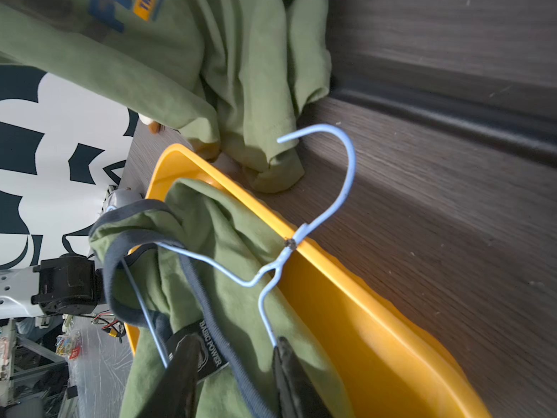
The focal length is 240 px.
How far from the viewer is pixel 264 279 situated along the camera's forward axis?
0.18m

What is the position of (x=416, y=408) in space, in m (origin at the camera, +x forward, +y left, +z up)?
(0.163, -0.084, -0.115)

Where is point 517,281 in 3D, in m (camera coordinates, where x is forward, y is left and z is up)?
(0.152, -0.128, -0.037)

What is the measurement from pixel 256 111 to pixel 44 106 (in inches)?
21.84

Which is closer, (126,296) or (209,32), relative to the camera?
(126,296)

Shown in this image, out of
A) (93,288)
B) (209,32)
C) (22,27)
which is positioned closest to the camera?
(22,27)

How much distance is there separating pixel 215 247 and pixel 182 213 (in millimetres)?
51

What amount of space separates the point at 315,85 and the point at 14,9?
20.9 centimetres

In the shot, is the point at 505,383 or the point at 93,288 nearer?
the point at 505,383

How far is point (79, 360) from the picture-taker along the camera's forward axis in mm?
617

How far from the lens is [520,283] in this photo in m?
0.15

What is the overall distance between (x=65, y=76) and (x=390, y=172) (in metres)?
0.26

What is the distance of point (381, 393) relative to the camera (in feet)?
0.57

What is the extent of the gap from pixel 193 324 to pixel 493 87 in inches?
10.07

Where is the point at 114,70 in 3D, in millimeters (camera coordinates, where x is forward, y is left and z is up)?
(173, 131, 104)

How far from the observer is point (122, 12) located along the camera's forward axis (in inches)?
7.11

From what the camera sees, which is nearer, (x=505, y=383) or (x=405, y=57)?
(x=505, y=383)

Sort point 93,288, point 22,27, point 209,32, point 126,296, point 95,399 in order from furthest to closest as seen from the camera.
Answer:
1. point 95,399
2. point 93,288
3. point 209,32
4. point 126,296
5. point 22,27

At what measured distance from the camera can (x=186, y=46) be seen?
22.0cm

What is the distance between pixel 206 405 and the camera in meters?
0.16

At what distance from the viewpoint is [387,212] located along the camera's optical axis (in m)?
0.19

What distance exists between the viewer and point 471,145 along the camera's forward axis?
0.560ft

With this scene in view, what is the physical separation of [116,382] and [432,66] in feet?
2.19
